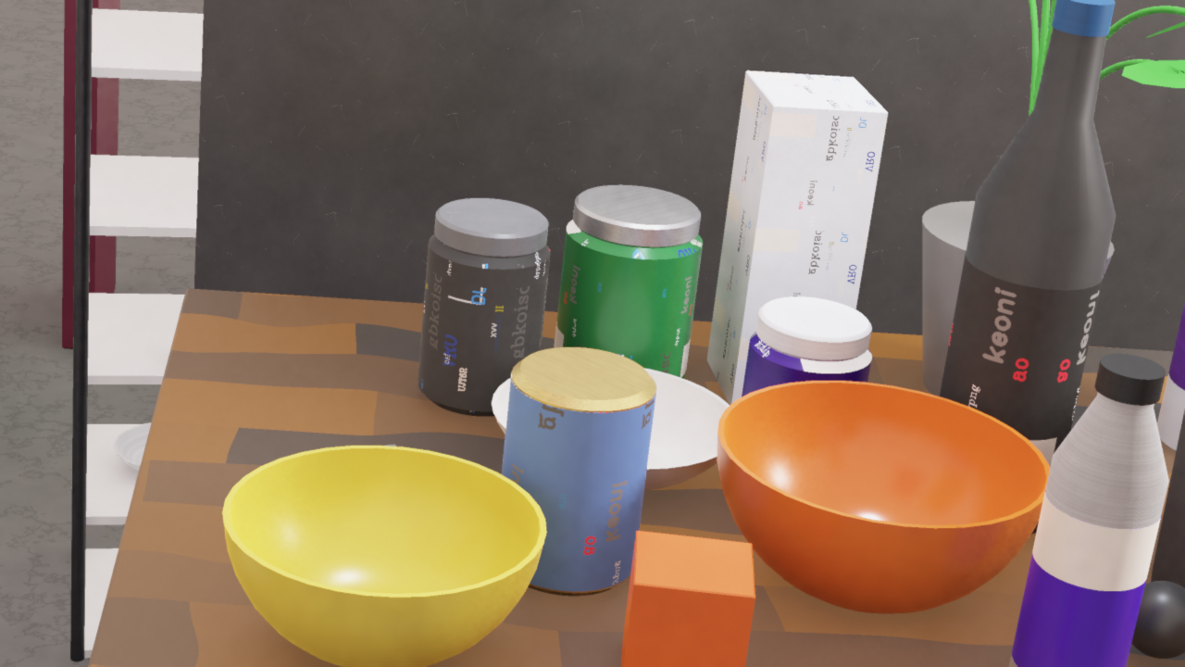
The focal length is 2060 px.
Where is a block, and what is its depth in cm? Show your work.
Pixel: (688, 602)
Endpoints: (628, 598), (753, 612)
Size in pixels = sqrt((753 - 628)^2 + (612 - 598)^2) = 126 px
True size ≈ 5.8 cm
Depth = focal length * true size / size in pixels = 2060 * 5.8 / 126 = 94.8 cm
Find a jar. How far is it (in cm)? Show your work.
Pixel: (630, 276)
Endpoints: (561, 269), (696, 287)
Size in pixels = sqrt((696 - 561)^2 + (287 - 269)^2) = 136 px
True size ≈ 8.4 cm
Depth = focal length * true size / size in pixels = 2060 * 8.4 / 136 = 127.2 cm
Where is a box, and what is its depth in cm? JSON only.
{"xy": [793, 205], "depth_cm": 124.4}
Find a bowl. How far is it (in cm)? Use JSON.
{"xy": [881, 479], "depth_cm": 115.4}
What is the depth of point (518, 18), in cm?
153.6
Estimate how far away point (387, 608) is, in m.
0.907
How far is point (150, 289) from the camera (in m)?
3.524
